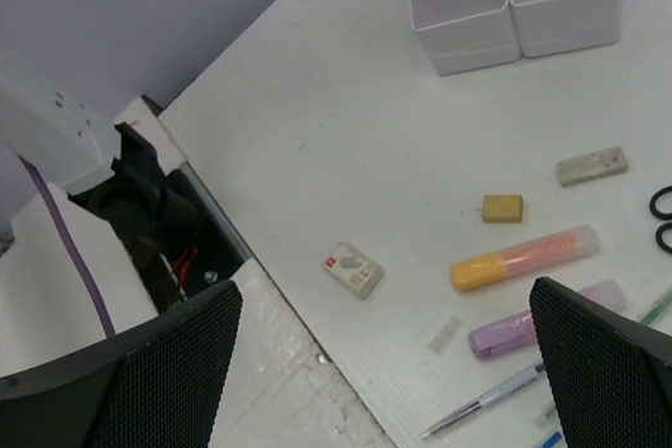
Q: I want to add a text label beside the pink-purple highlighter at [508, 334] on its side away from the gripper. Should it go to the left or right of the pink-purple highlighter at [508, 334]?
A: Right.
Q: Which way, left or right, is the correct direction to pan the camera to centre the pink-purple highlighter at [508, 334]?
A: Right.
